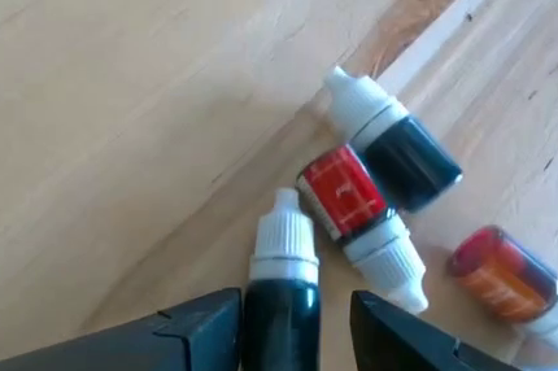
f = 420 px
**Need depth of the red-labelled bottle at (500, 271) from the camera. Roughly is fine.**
Maybe 11 centimeters.

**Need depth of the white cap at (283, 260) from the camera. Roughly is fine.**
Maybe 10 centimeters.

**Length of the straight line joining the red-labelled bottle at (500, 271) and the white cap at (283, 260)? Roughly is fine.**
About 6 centimeters, straight-line.

